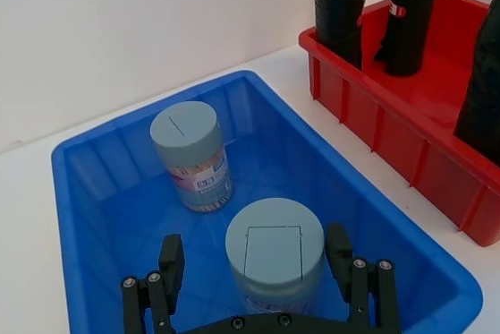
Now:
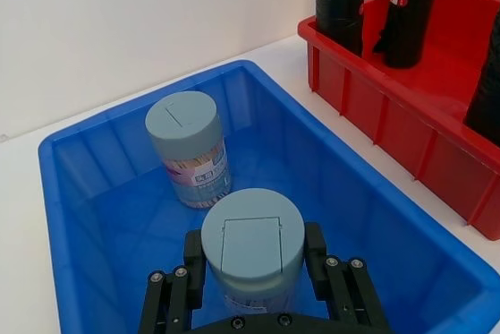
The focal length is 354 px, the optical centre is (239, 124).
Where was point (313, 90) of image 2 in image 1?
[314, 98]
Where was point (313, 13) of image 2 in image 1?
[313, 24]
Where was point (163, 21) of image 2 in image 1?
[170, 31]
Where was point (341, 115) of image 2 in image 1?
[340, 122]
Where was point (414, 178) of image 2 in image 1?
[409, 185]
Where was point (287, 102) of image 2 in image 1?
[285, 112]
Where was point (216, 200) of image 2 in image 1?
[218, 204]
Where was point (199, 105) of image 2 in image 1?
[199, 115]
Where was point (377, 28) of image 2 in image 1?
[377, 37]
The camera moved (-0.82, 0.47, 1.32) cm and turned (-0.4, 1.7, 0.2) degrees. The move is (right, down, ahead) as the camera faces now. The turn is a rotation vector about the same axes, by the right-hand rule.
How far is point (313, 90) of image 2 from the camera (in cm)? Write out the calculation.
Same point in image 1: (314, 98)
Lens distortion: small
Corrected for the turn = (314, 98) rotated by (0.4, -1.7, -0.2) degrees = (303, 95)
Shift in x = 303 - 313 = -10 px
Pixels from centre = 303 - 239 = 64 px
Depth = (focal length * move right - pixels from centre * move ahead) / shift = (354 * (-0.82) - 64 * 1.32) / (-10) = (-290.28 - 84.48) / (-10) = -374.76 / (-10) = 37.5 cm
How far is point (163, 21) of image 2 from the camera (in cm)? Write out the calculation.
Same point in image 1: (170, 31)
Lens distortion: small
Corrected for the turn = (170, 31) rotated by (0.4, -1.7, -0.2) degrees = (159, 28)
Shift in y = 28 - 21 = 7 px, too small to triangulate
Depth: about 38.1 cm
